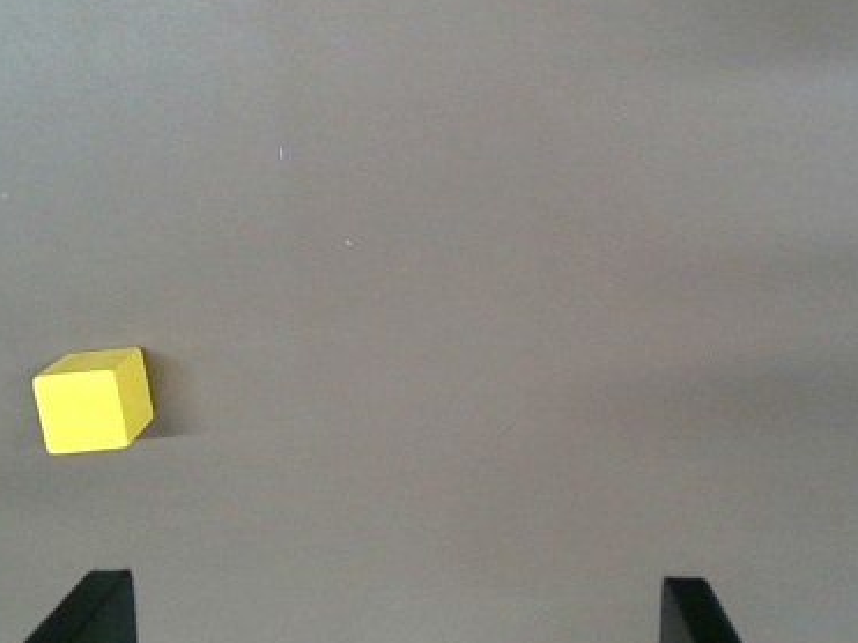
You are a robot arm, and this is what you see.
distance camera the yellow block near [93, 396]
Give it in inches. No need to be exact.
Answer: about 20 inches
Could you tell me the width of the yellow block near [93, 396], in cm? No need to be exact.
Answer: about 6 centimetres
